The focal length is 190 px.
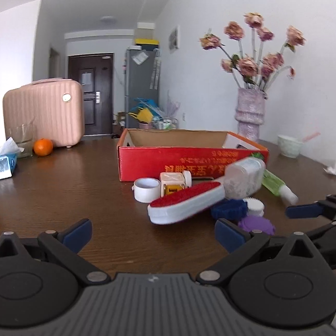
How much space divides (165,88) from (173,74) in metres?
0.405

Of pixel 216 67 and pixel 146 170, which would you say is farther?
pixel 216 67

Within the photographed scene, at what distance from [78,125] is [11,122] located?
0.254 meters

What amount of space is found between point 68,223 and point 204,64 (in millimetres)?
1716

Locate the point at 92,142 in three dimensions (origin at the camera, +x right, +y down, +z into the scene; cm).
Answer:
(-28.1, -9.5, 67.7)

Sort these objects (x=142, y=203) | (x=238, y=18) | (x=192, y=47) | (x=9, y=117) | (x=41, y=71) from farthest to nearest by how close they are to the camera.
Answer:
(x=41, y=71) → (x=192, y=47) → (x=238, y=18) → (x=9, y=117) → (x=142, y=203)

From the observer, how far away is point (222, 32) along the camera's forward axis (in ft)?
3.817

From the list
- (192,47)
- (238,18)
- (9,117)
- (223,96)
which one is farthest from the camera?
(192,47)

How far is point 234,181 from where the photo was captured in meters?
0.306

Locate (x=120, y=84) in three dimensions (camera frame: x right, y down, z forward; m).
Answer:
(-1.148, -2.069, 4.366)

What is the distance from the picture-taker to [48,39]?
92.27 inches

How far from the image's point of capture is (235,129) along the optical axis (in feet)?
4.135

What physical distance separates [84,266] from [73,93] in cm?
62.0

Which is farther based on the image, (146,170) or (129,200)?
(146,170)

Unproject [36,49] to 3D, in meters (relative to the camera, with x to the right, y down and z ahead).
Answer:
(-1.899, -1.780, 1.957)

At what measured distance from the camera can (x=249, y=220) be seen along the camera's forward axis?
0.234 metres

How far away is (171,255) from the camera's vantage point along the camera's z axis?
0.643 feet

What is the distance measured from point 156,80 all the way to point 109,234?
3187 mm

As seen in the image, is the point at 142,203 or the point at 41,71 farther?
the point at 41,71

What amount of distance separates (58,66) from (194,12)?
10.511ft

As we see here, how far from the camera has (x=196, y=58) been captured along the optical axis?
1.667 meters

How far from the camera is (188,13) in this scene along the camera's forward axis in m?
1.638

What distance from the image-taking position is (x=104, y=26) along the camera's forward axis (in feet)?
10.764
